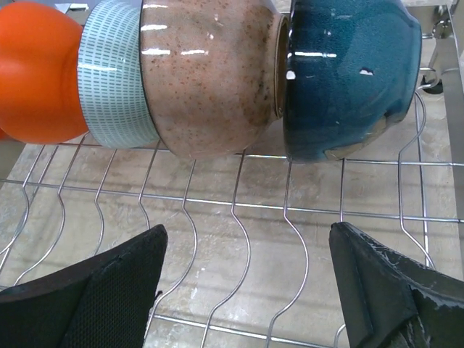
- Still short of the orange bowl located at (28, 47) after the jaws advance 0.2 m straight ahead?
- No
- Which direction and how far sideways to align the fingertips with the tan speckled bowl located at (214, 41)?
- 0.020 m to the left
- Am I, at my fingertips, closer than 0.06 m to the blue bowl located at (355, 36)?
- No
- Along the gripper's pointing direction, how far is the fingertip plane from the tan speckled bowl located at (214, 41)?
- ~0.076 m
